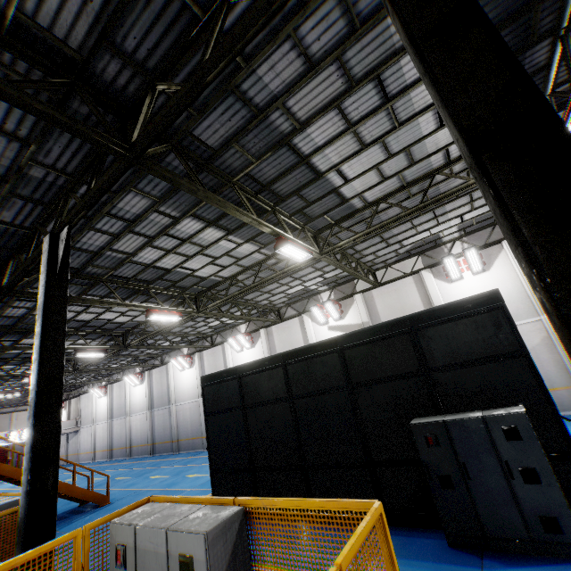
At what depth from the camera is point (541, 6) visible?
214 inches

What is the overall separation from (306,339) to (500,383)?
14.3 m

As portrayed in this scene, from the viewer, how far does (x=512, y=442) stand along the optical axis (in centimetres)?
521

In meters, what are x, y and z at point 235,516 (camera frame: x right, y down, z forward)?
(-0.60, 2.78, 3.45)

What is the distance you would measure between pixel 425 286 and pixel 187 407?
72.4ft

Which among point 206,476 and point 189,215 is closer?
point 189,215

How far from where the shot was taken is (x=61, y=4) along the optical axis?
13.4ft

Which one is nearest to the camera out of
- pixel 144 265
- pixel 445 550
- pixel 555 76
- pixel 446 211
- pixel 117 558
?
pixel 117 558

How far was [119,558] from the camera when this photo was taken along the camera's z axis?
3.80 m

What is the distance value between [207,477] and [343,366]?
1170 cm

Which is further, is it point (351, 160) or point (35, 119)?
point (351, 160)

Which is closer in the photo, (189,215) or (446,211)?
(189,215)

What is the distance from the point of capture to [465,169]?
387 inches

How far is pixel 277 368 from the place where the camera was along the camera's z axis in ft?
30.3

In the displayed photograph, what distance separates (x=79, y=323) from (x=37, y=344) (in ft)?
39.7

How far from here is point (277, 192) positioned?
8977 mm

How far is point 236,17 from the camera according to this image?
4645 millimetres

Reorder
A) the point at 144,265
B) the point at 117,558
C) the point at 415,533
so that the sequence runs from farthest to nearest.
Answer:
the point at 144,265
the point at 415,533
the point at 117,558

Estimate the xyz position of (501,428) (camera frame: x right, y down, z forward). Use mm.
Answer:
(4026, 2665, 5312)

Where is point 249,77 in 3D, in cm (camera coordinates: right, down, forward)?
(-70, -405, 555)

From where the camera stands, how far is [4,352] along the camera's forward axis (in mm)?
18094

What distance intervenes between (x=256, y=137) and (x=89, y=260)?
7.74 m

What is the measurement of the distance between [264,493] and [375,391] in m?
4.88
